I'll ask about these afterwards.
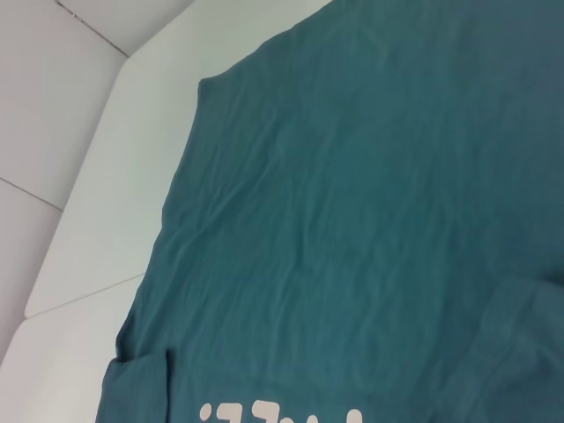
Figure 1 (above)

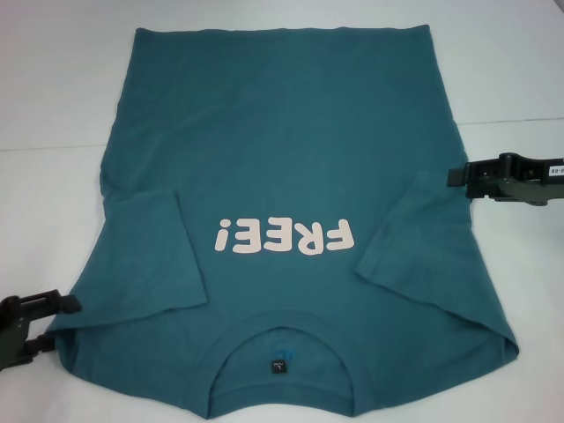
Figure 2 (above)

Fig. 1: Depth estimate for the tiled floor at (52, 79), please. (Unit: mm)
About 1019 millimetres from the camera.

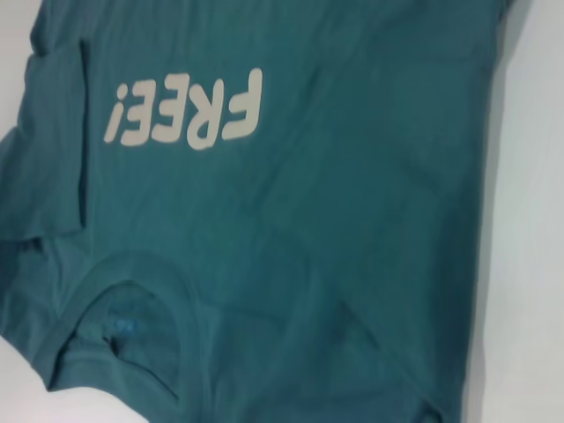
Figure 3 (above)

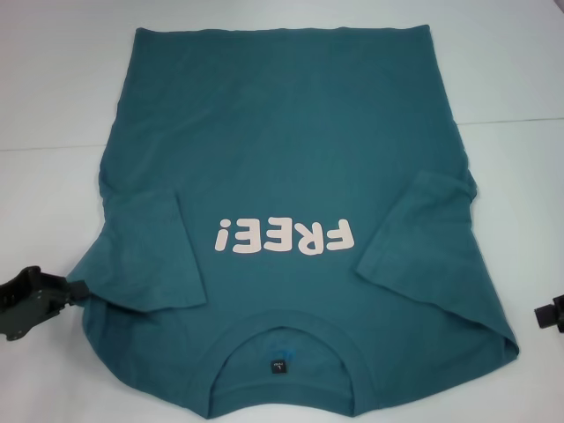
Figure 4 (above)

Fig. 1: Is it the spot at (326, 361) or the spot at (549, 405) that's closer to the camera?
The spot at (549, 405) is the nearer one.

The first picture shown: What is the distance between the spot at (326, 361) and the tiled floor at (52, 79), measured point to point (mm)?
My estimate is 876 millimetres.

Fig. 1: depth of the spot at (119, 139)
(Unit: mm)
Its depth is about 956 millimetres.

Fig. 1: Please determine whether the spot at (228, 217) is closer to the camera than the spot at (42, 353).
yes

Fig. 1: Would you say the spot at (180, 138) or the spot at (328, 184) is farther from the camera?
The spot at (180, 138), it's more distant.

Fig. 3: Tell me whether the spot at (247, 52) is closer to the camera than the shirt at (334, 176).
no

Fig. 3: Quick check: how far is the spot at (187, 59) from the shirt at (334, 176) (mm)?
Roughly 178 millimetres in a straight line.

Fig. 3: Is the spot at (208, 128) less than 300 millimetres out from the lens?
no

